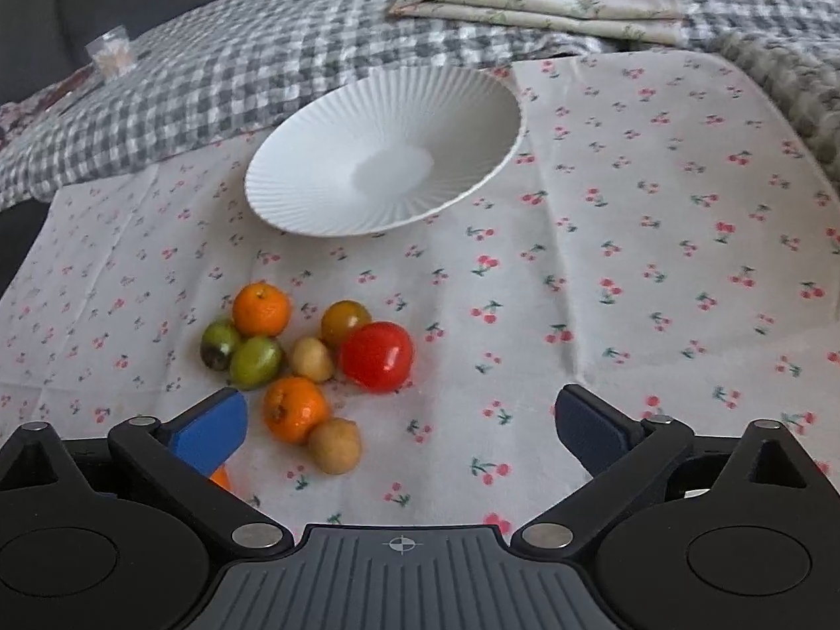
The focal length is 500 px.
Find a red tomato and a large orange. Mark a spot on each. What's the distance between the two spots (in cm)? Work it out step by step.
Red tomato: pixel (378, 351), depth ≈ 24.9 cm
Large orange: pixel (261, 306), depth ≈ 29.3 cm
Difference across the image ≈ 7.7 cm
Depth difference = 29.3 - 24.9 = 4.4 cm
Total distance = √(difference across the image² + depth difference²) = √(7.7² + 4.4²) = 8.9 cm
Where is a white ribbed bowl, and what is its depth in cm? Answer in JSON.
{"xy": [393, 147], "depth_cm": 40.6}
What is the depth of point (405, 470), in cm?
22.5
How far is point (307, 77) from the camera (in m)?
0.476
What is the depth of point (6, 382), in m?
0.347
